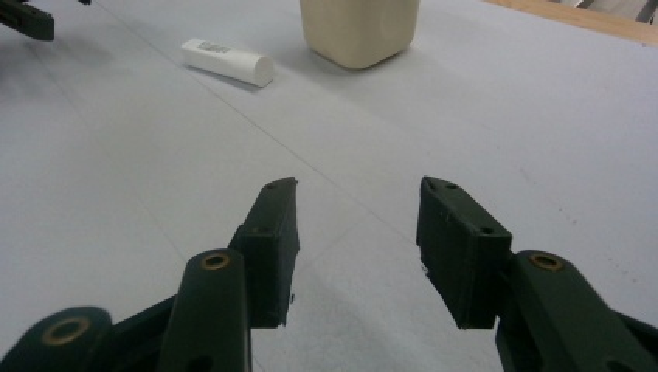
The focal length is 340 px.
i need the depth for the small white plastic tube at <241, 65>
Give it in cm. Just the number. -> 26.8
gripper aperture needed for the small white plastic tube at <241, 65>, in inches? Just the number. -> 0.9
